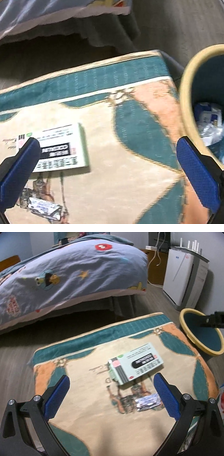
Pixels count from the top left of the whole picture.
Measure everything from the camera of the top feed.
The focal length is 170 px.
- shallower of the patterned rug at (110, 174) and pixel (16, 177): pixel (16, 177)
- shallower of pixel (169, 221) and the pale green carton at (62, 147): pixel (169, 221)
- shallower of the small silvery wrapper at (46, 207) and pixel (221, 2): small silvery wrapper at (46, 207)
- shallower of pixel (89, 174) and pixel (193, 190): pixel (193, 190)
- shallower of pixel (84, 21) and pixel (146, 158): pixel (146, 158)
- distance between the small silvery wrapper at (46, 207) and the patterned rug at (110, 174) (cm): 12.2
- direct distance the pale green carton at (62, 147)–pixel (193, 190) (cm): 20.9
